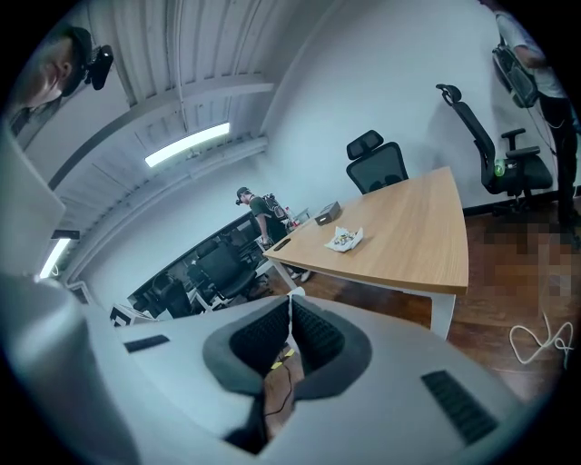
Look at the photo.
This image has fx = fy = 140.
How much extra depth does the spot at (243, 237) have over the pack at pixel (345, 239)?

2.73 meters.

How much extra depth does the spot at (212, 183) have over the spot at (192, 269)?

0.49 meters.

How much extra depth does the spot at (221, 218) have over the spot at (304, 178)?

0.38 meters.

nearer the camera? the spot at (320, 244) or the spot at (349, 198)

The spot at (320, 244).

